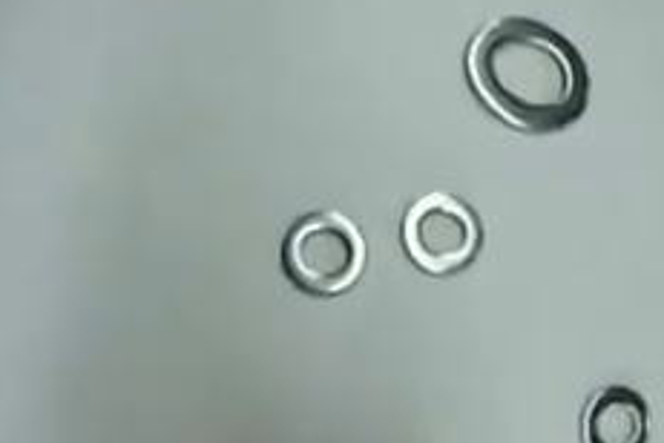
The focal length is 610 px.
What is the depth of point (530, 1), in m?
0.157
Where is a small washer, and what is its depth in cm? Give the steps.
Position in the image: (429, 260)
Edge pixels: (403, 234), (481, 234)
Span in pixels = 481 - 403 = 78 px
True span ~ 1.9 cm
Distance = focal length * true span / span in pixels = 610 * 1.9 / 78 = 14.9 cm
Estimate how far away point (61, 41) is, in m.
0.157
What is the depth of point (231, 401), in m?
0.128
